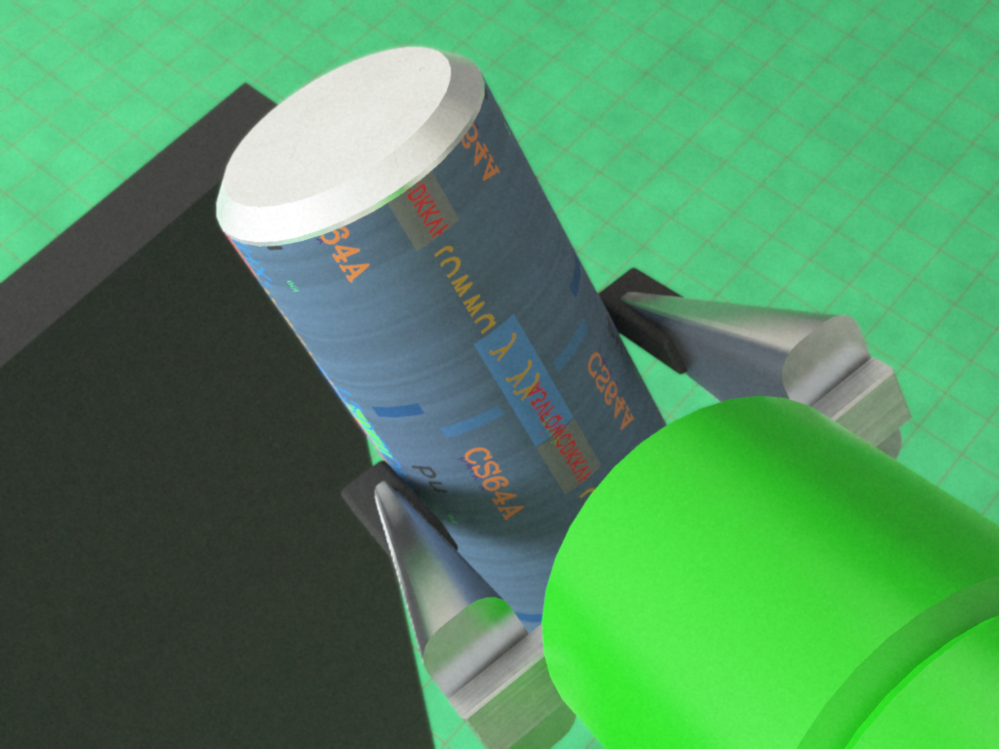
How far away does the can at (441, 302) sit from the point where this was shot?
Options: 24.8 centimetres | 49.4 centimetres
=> 24.8 centimetres
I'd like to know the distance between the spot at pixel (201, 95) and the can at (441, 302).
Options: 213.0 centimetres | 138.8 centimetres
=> 138.8 centimetres
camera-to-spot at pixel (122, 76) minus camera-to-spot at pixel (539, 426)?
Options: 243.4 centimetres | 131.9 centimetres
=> 131.9 centimetres
